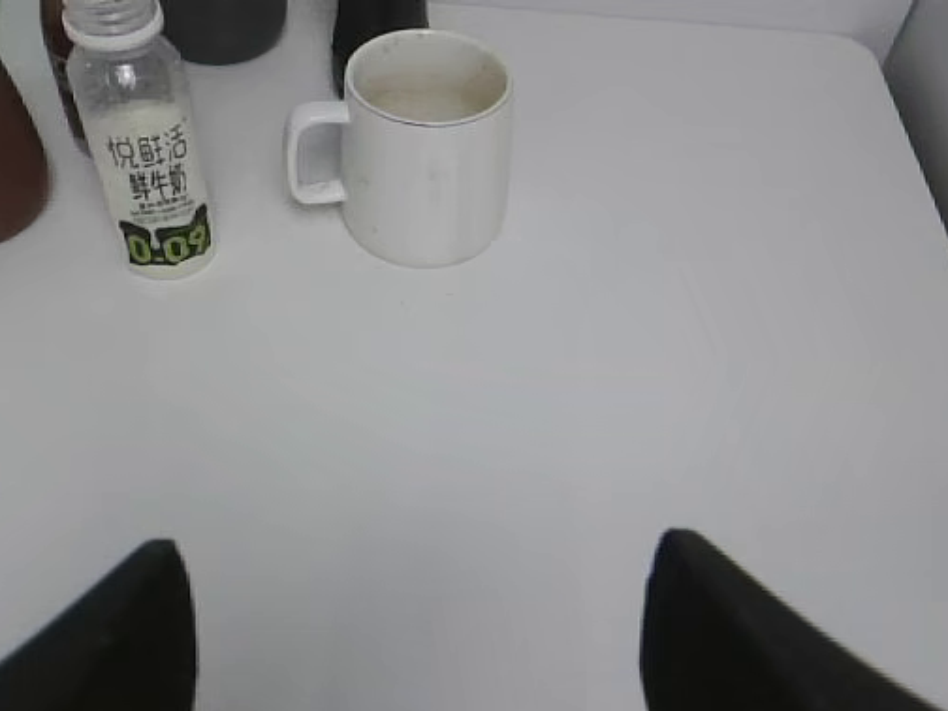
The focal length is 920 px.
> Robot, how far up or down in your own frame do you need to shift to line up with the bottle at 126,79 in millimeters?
41 up
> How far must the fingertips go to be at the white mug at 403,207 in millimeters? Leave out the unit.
361
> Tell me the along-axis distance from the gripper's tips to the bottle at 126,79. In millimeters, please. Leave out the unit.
314
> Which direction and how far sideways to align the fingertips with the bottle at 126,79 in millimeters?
118 to the left
